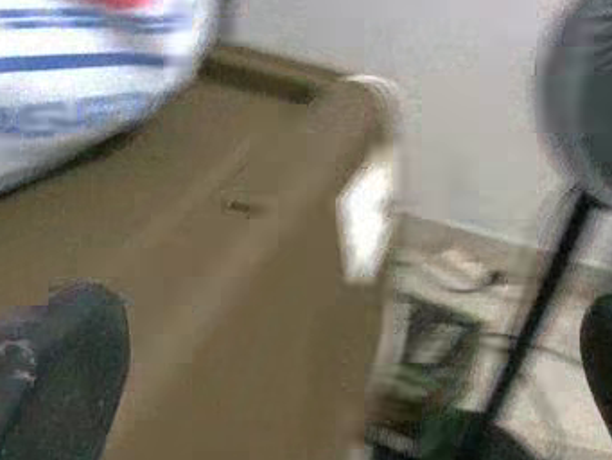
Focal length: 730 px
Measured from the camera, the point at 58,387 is 7.4 centimeters away.
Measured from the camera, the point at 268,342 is 29.0 centimeters away.
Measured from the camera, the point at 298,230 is 31.7 centimeters away.
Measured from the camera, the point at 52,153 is 31.3 centimeters away.
